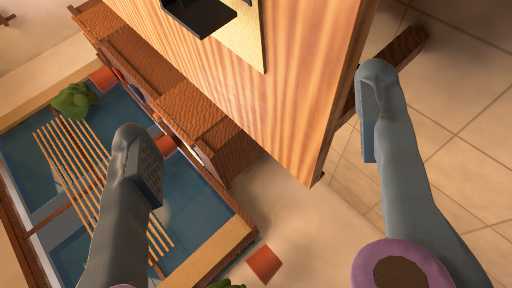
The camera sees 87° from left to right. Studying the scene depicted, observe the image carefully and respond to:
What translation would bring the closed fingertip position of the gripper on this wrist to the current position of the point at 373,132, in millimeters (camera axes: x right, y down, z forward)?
(44, 10, -40)

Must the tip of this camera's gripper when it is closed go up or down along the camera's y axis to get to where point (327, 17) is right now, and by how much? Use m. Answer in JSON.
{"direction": "up", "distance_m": 0.159}

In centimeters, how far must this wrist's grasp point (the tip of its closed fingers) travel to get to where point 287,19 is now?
35.8

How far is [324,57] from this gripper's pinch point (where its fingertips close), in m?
0.34

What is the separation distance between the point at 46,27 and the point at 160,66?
3.06 meters

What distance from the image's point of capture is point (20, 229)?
2.86 metres

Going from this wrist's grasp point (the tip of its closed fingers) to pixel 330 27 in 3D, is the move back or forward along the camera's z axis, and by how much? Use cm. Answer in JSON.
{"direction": "forward", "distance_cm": 24.2}

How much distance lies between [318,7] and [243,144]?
198.6 cm

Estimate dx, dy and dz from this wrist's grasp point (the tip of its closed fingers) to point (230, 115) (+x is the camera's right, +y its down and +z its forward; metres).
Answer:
(-0.098, -0.099, 0.939)

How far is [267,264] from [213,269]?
608 millimetres

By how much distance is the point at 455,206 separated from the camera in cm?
157.9

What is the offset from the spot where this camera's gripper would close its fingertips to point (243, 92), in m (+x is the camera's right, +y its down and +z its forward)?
(-0.034, -0.138, 0.664)

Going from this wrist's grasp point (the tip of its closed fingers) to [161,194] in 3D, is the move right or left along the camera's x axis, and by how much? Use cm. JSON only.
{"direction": "left", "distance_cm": 3.9}

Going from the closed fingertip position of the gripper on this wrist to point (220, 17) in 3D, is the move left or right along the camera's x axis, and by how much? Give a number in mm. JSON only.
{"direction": "left", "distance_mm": 55}

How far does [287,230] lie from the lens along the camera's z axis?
272.2cm

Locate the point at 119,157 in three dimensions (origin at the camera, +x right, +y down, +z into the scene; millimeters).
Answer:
(-60, 6, 118)

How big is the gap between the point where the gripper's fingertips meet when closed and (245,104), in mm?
728

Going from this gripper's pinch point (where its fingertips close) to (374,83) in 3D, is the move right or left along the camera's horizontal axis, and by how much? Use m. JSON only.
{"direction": "right", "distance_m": 0.050}

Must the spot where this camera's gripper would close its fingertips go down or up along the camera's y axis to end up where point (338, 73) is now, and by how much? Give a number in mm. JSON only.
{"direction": "up", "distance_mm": 98}

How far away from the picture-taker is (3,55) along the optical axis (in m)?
4.04
